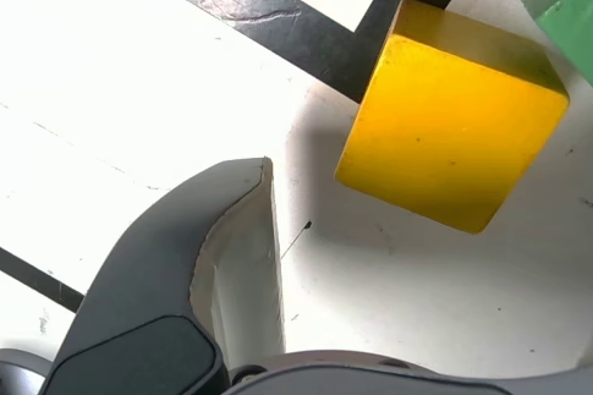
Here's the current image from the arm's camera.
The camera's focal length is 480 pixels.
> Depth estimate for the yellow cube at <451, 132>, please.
About 11 centimetres
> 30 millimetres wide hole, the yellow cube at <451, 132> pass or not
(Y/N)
N
